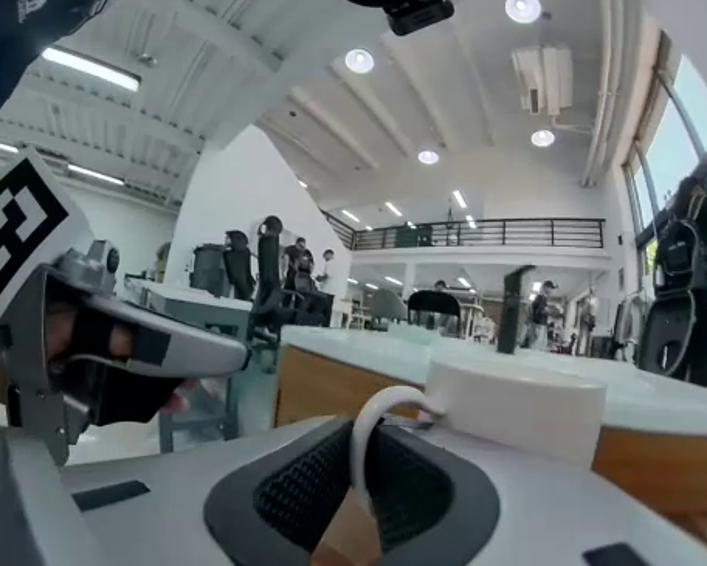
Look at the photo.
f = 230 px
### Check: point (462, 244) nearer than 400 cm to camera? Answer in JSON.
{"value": false}

